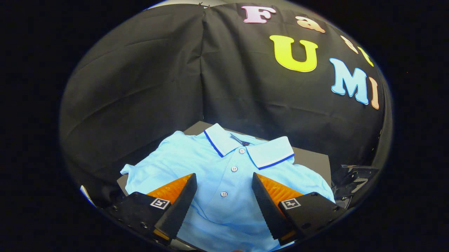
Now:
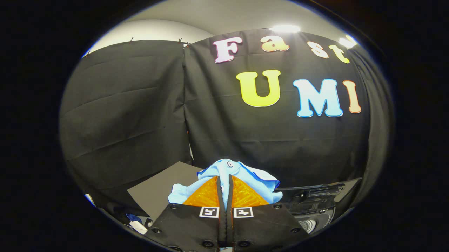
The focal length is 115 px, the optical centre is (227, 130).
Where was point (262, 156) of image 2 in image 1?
[287, 125]
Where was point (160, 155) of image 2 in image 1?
[165, 118]
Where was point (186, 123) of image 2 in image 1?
[201, 76]
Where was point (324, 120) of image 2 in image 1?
[353, 103]
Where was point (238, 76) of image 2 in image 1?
[271, 37]
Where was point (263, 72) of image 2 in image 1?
[301, 41]
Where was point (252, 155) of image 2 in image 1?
[276, 122]
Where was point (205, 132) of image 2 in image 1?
[224, 90]
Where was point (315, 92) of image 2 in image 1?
[349, 75]
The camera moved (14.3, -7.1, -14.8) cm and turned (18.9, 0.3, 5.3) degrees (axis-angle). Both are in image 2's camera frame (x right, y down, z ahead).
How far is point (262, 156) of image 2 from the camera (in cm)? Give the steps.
In image 1: (287, 125)
Lens distortion: too large to triangulate
Estimated depth ≈ 84.5 cm
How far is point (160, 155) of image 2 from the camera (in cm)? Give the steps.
In image 1: (165, 118)
Lens distortion: too large to triangulate
Estimated depth ≈ 75.9 cm
